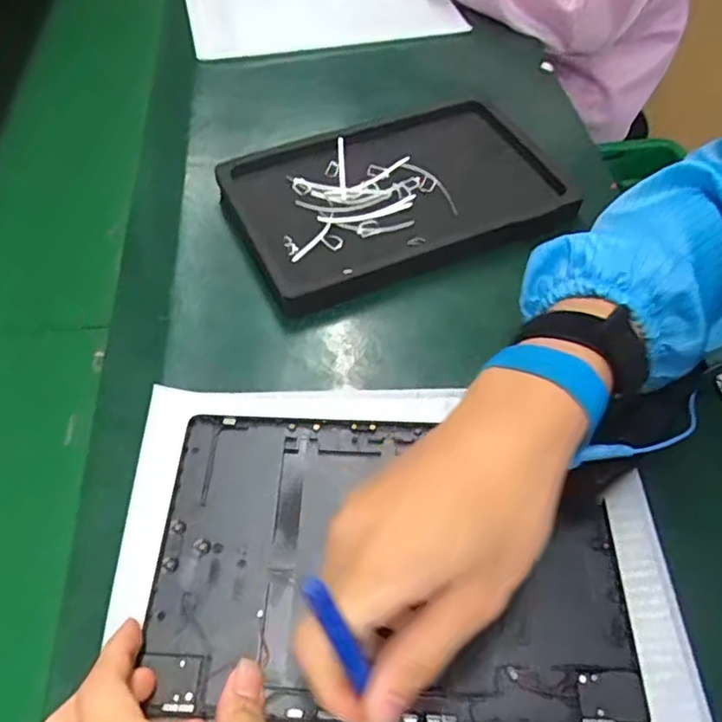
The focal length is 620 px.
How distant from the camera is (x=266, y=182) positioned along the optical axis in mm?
479

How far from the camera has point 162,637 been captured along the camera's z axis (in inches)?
11.83

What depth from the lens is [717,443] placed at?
356 millimetres

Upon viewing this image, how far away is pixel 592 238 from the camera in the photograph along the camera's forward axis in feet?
1.04

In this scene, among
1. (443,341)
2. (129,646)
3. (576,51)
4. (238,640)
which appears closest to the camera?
(129,646)

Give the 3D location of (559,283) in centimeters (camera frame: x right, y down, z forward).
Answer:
(10.5, -4.1, 33.0)

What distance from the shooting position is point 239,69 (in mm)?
572

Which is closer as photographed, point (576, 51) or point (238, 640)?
point (238, 640)

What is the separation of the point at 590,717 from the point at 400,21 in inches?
25.94

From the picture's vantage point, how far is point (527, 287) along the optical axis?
34.2 centimetres

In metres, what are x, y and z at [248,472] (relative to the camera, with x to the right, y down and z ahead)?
(-0.064, 0.063, 0.354)

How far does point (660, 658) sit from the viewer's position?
298 mm

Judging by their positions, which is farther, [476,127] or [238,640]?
[476,127]

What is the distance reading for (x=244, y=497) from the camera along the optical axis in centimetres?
34.5

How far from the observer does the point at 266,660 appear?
0.973 ft

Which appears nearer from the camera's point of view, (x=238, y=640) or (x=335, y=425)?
(x=238, y=640)

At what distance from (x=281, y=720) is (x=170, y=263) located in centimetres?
30.7

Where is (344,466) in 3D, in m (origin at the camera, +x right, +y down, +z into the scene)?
(-0.010, 0.060, 0.356)

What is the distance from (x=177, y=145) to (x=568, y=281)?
36.9 centimetres

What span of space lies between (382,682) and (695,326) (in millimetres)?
217

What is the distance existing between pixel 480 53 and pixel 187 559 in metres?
0.55

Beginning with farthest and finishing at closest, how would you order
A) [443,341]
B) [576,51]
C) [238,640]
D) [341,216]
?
[576,51], [341,216], [443,341], [238,640]

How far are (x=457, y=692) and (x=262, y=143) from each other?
43.1 cm
